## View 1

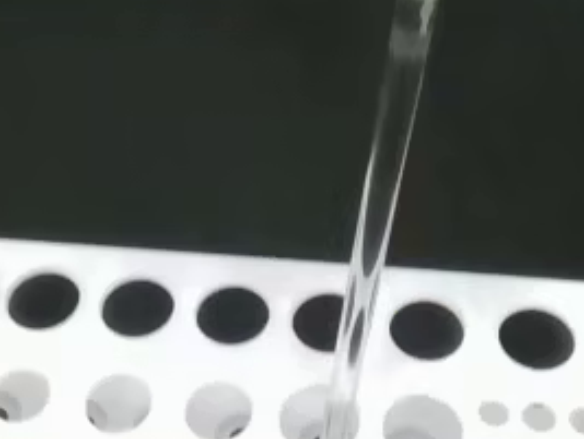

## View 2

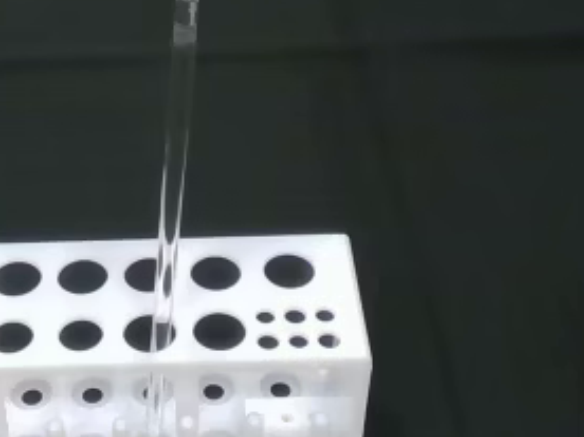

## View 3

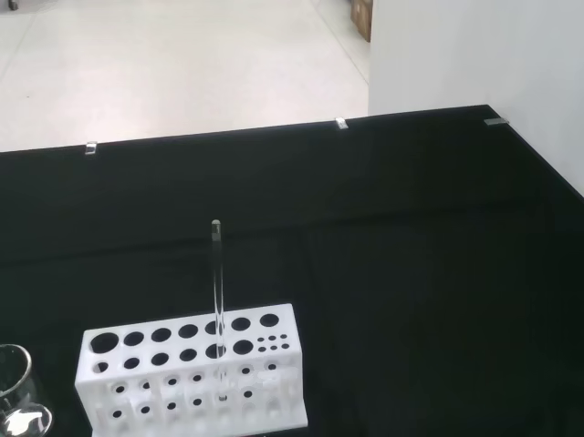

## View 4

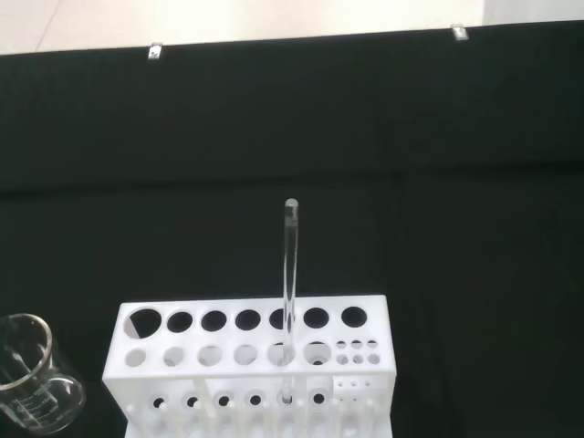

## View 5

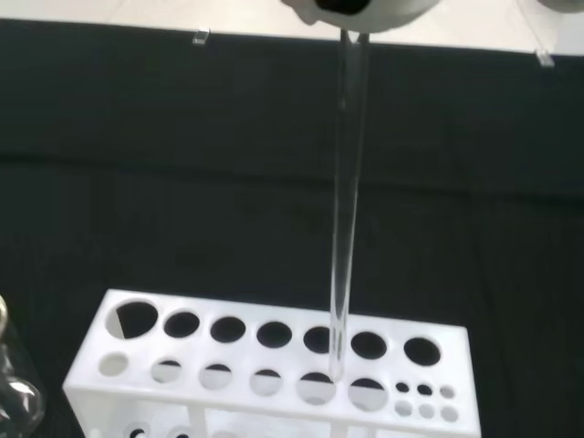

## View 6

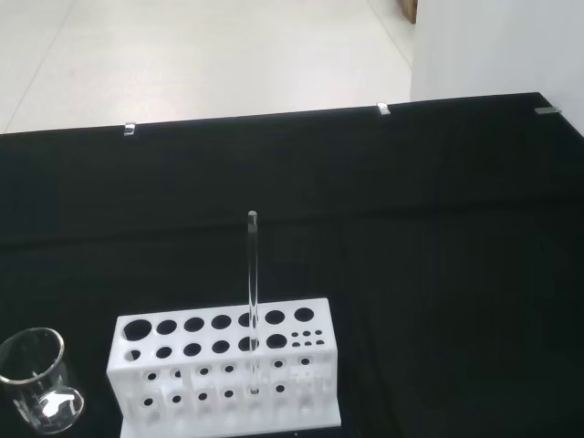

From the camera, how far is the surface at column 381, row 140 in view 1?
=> The surface at column 381, row 140 in view 1 has a depth from the camera of 285 mm.
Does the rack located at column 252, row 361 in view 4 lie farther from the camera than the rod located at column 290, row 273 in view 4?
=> Yes
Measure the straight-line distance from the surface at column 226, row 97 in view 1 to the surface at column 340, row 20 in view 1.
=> Measured in 3D, the distance from the surface at column 226, row 97 in view 1 to the surface at column 340, row 20 in view 1 is 66 mm.
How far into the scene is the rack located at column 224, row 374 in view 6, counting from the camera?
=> Along the camera's viewing axis, the rack located at column 224, row 374 in view 6 is 597 mm out.
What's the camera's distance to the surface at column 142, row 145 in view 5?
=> Relative to the camera, the surface at column 142, row 145 in view 5 sits at a depth of 622 mm.
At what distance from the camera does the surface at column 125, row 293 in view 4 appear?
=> The scene depth at the surface at column 125, row 293 in view 4 is 594 mm.
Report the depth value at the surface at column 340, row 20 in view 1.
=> From where the picture was taken, the surface at column 340, row 20 in view 1 is about 585 mm away.
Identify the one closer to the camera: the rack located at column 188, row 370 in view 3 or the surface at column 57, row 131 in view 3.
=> In the comparison between the rack located at column 188, row 370 in view 3 and the surface at column 57, row 131 in view 3, the closer to the camera is the rack located at column 188, row 370 in view 3.
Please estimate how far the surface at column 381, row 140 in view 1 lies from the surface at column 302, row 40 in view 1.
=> Straight-line distance, the surface at column 381, row 140 in view 1 to the surface at column 302, row 40 in view 1: 300 mm.
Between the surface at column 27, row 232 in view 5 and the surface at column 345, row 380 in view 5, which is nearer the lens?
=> Measured from the camera, the closer of the surface at column 345, row 380 in view 5 and the surface at column 27, row 232 in view 5 is the surface at column 345, row 380 in view 5.
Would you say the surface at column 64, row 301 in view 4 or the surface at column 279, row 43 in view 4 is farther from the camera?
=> From the camera's viewpoint, the farther of the surface at column 64, row 301 in view 4 and the surface at column 279, row 43 in view 4 is the surface at column 279, row 43 in view 4.
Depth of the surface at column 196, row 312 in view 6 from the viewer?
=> The estimated depth of the surface at column 196, row 312 in view 6 from the camera is 602 mm.
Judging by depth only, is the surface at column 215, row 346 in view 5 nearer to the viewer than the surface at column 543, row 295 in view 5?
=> Yes
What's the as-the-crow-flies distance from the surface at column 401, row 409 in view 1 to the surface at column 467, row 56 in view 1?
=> The 3D distance between the surface at column 401, row 409 in view 1 and the surface at column 467, row 56 in view 1 comes to 230 mm.
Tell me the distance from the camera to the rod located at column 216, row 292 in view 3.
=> The rod located at column 216, row 292 in view 3 appears at a camera distance of 552 mm.
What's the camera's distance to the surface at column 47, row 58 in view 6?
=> Relative to the camera, the surface at column 47, row 58 in view 6 sits at a depth of 3087 mm.
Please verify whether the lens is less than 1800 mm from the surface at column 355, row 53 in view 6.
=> No
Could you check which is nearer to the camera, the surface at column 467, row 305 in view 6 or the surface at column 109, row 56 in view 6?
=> Between the surface at column 467, row 305 in view 6 and the surface at column 109, row 56 in view 6, the one that comes first in depth is the surface at column 467, row 305 in view 6.
